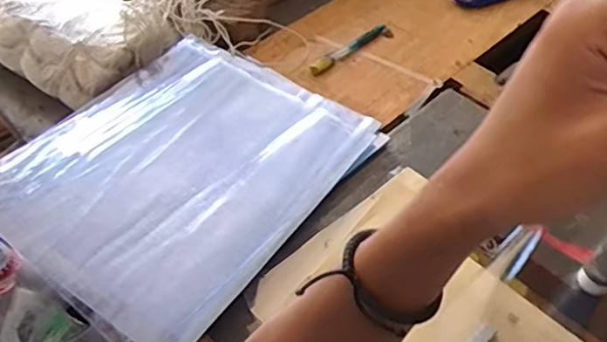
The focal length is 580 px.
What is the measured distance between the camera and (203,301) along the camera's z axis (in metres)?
0.487

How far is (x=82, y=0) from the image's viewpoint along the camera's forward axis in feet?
2.372

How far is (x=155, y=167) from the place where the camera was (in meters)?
0.598

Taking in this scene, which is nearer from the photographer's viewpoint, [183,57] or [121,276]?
[121,276]

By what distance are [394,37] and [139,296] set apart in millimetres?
467

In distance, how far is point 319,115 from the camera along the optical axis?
629mm

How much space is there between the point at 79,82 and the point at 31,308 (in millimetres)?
733

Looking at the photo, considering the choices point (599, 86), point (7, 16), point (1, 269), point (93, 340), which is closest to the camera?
point (599, 86)

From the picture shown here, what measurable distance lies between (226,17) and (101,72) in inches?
6.60

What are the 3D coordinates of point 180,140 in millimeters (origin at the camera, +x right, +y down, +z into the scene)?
(-133, -33, 627)

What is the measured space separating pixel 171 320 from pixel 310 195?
17.1cm

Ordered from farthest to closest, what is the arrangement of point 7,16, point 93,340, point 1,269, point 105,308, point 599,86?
point 93,340, point 1,269, point 7,16, point 105,308, point 599,86

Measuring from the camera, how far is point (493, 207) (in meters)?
0.228

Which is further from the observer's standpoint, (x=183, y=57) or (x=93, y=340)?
(x=93, y=340)

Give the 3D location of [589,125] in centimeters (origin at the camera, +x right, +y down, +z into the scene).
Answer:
(9.6, -1.5, 19.3)

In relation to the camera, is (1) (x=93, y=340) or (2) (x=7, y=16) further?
(1) (x=93, y=340)

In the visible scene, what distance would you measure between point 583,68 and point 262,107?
476mm

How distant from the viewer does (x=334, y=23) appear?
775 millimetres

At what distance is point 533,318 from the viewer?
47.9cm

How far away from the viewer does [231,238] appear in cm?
53.0

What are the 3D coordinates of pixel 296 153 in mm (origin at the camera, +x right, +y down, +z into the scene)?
(-7, -18, 593)

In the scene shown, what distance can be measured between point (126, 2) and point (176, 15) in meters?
0.062

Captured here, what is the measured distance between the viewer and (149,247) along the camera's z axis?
0.523 m
